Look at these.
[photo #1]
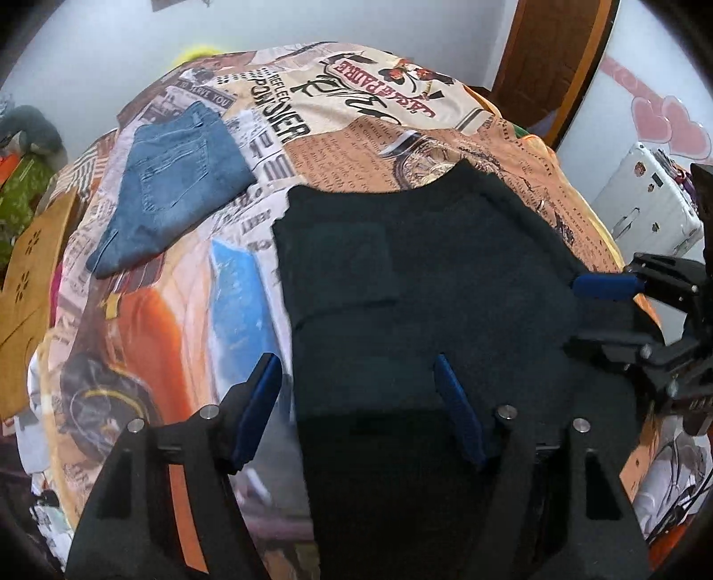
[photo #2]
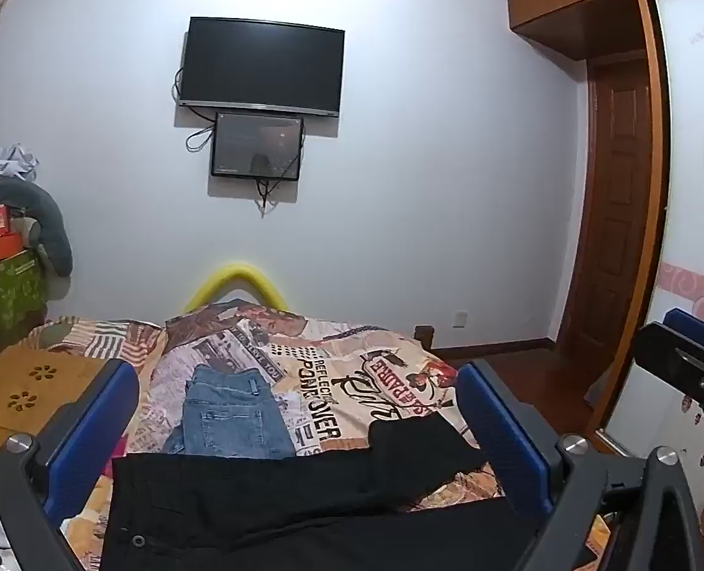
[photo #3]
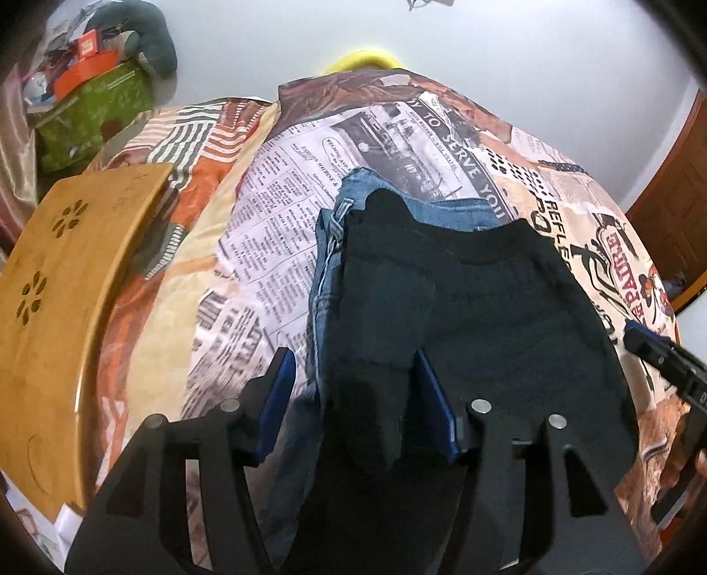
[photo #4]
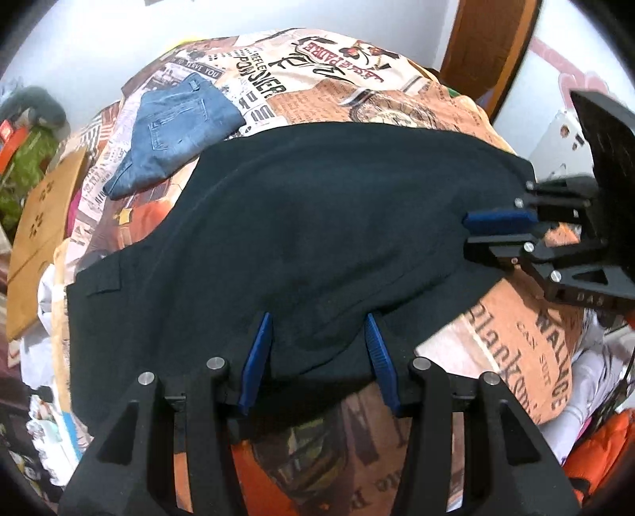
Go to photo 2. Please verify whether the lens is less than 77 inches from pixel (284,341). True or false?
True.
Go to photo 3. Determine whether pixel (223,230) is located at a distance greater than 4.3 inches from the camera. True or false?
True.
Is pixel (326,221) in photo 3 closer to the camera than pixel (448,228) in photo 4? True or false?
False.
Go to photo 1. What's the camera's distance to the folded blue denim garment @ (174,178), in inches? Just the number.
11.4
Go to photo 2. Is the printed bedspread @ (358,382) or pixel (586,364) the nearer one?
printed bedspread @ (358,382)
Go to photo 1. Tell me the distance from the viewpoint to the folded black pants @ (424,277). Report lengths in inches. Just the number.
6.0
